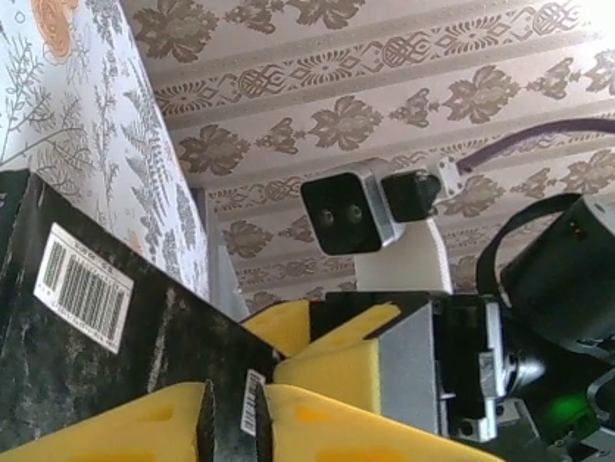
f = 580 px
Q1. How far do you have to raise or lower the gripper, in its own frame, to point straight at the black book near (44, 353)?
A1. down: 36 millimetres

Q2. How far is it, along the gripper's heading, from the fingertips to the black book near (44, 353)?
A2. around 55 millimetres

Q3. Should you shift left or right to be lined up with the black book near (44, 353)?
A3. left

